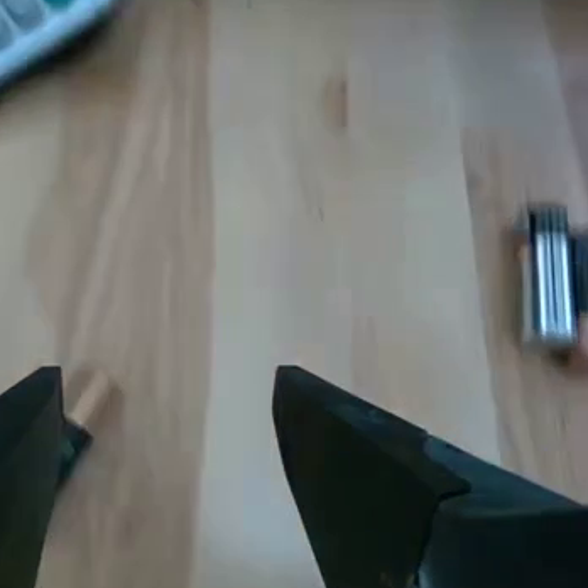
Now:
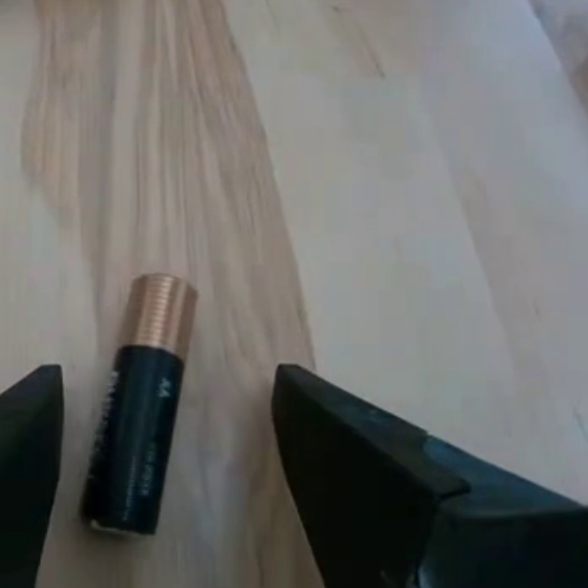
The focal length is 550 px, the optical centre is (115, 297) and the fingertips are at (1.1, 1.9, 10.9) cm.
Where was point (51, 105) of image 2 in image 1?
[57, 206]
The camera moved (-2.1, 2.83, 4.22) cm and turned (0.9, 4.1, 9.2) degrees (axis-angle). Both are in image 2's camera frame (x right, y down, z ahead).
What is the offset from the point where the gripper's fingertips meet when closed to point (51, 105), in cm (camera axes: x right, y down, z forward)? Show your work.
Same point in image 1: (57, 206)
Lens distortion: small
Without the rotation = (57, 206) rotated by (-0.9, -4.1, -9.2) degrees = (4, 228)
Shift in y = 228 - 105 = 123 px
Pixels from centre = 228 - 297 = -69 px
Depth = (focal length · move down - pixels from centre · move ahead) / shift = (550 · 2.83 - (-69) · 4.22) / 123 = (1556.5 - (-291.18)) / 123 = 1847.68 / 123 = 15.0 cm
Right of the camera = (x - centre x) · depth / focal length = (51 - 115) · 15.0 / 550 = -1.7 cm
Down from the camera = (y - centre y) · depth / focal length = (105 - 297) · 15.0 / 550 = -5.2 cm
Offset = (right, down, depth) - fingertips = (-1.7, -5.2, 15.0) - (1.1, 1.9, 10.9) = (-2.8, -7.1, 4.1) cm
Between the fingers? no
